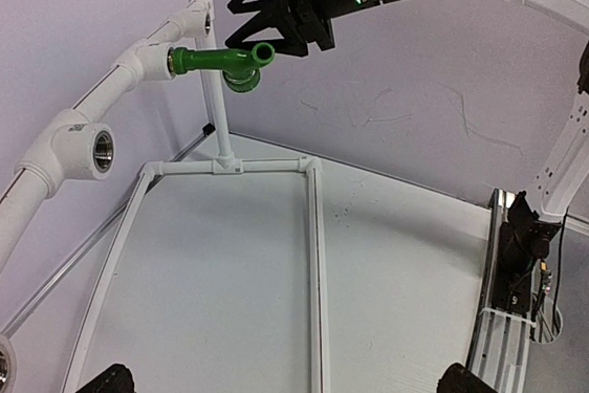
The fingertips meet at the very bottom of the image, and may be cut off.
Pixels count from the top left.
What lateral offset do the fingertips have to make up to be aligned with the free socket? 0.121 m left.
Quick check: fingertips to the free socket, along the approach axis, how far? About 0.133 m along the axis.
